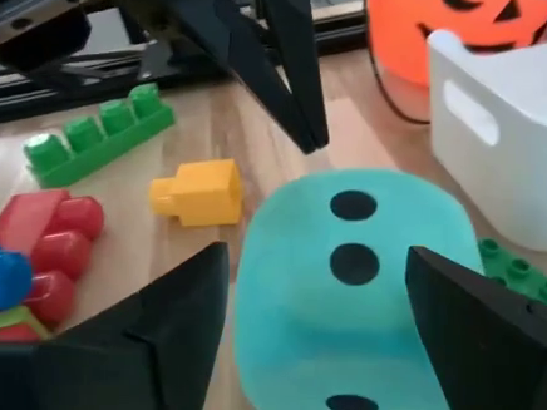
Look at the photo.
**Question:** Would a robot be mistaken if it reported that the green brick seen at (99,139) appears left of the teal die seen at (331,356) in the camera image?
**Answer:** no

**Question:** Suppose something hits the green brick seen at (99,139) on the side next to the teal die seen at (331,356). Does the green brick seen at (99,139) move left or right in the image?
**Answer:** left

